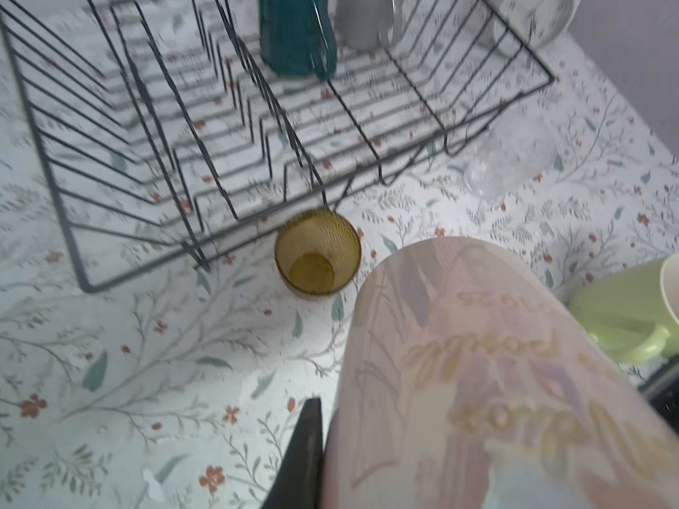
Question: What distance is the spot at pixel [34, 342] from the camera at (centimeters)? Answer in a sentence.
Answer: In this image, the depth of the spot at pixel [34, 342] is roughly 25.1 centimeters.

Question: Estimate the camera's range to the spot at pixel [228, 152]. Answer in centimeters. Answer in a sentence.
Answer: The camera is separated from the spot at pixel [228, 152] by 33.1 centimeters.

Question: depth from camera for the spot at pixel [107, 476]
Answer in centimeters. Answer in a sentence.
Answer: Along the camera's viewing axis, the spot at pixel [107, 476] is 22.9 centimeters out.

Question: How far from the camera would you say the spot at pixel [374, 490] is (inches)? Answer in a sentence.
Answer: The camera is separated from the spot at pixel [374, 490] by 2.2 inches.

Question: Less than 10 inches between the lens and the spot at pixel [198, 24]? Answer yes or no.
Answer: no

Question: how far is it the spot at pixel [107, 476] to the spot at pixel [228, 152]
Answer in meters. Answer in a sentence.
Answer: The distance from the spot at pixel [107, 476] to the spot at pixel [228, 152] is 0.301 meters.

